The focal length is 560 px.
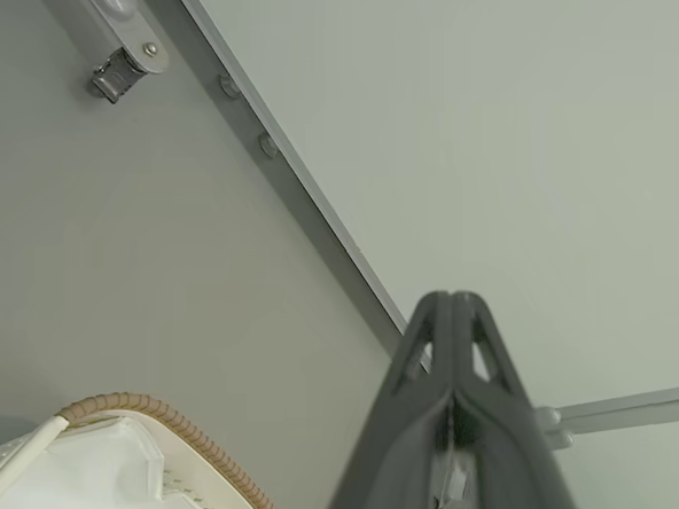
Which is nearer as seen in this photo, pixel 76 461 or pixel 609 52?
pixel 76 461

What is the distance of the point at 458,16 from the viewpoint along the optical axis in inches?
23.25

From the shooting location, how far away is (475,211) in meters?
0.717

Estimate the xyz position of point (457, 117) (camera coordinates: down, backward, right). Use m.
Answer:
(-0.162, -0.654, 0.139)

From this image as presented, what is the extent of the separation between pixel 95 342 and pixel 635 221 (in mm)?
611

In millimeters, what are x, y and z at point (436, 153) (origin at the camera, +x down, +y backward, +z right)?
(-125, -688, 120)

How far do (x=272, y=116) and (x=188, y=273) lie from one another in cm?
22.5

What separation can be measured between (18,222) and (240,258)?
0.845 ft

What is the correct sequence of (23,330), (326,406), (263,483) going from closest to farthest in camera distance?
(23,330) → (263,483) → (326,406)

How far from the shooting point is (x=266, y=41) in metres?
0.682

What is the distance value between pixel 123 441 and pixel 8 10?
0.434 metres

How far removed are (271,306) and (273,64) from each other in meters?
0.301

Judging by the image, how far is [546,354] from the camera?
816mm

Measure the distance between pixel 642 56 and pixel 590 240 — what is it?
0.768 ft

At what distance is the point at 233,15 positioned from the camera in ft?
2.221

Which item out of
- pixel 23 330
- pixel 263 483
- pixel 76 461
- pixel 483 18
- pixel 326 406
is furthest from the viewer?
pixel 326 406

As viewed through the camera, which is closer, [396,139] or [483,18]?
[483,18]

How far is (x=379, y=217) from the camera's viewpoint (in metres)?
0.771

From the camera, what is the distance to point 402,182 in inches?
28.72

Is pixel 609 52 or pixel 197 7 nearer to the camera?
pixel 609 52

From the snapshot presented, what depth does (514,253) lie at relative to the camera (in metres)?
0.735

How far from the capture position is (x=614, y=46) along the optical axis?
55.1cm

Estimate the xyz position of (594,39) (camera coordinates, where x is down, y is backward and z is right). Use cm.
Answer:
(-22.5, -55.5, 26.3)
